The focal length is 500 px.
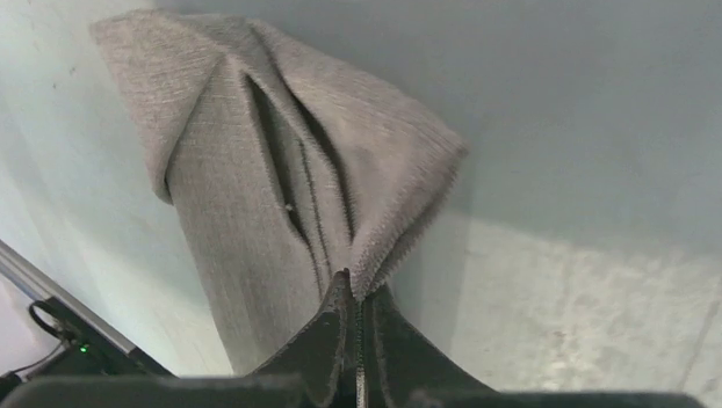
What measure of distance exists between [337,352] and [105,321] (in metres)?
0.472

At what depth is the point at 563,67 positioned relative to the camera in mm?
115

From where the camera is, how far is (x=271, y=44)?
0.517 feet

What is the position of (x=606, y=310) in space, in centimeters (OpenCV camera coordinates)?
(6.8, 2.9, 13.6)

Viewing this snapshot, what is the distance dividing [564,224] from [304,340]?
0.078 m

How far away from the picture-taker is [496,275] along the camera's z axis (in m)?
0.154

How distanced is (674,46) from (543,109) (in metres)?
0.030

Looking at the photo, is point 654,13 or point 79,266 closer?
point 654,13

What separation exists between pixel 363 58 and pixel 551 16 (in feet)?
0.181

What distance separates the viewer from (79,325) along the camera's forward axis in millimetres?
501

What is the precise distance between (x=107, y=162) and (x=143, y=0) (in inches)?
4.91

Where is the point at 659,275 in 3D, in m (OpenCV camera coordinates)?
(0.074, 0.018, 0.122)

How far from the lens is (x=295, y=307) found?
216 mm

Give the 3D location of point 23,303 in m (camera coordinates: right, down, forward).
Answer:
(-0.461, 0.136, 0.678)

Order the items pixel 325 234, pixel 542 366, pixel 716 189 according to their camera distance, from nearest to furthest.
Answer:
pixel 716 189
pixel 542 366
pixel 325 234

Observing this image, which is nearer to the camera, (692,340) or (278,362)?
(278,362)

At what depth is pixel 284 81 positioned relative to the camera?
0.509 ft

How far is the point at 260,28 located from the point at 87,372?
454 millimetres

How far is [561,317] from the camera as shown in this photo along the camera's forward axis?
5.75 inches

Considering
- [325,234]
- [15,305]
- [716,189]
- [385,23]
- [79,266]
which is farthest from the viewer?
[15,305]

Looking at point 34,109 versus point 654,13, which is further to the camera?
point 34,109

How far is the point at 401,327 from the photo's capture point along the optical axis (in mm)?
100

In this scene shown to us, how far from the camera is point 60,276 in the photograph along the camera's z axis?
0.487m
